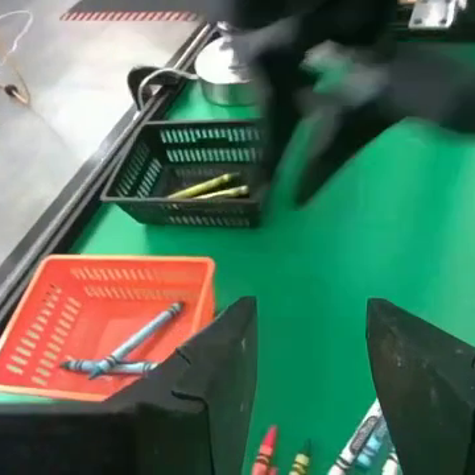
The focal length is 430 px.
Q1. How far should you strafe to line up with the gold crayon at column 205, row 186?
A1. 84 mm left

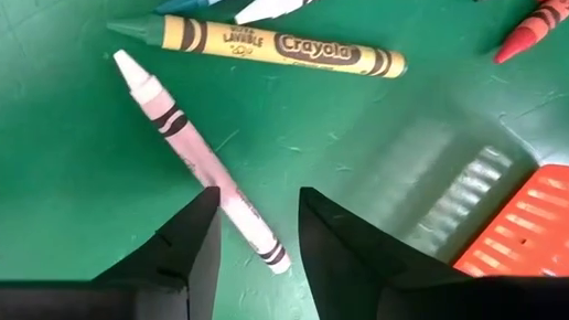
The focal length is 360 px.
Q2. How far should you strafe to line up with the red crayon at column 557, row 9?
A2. 107 mm right

